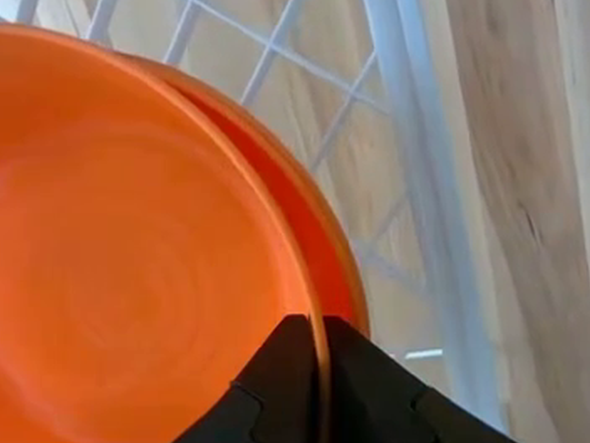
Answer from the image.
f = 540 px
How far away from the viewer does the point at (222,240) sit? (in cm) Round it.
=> about 13 centimeters
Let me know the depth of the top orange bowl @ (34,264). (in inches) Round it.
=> about 6 inches
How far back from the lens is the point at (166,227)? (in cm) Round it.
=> about 13 centimeters
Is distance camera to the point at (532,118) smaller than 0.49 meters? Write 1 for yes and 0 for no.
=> 1
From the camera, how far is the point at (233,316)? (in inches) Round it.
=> about 5 inches
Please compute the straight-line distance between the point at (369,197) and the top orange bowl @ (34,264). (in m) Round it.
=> about 0.19 meters
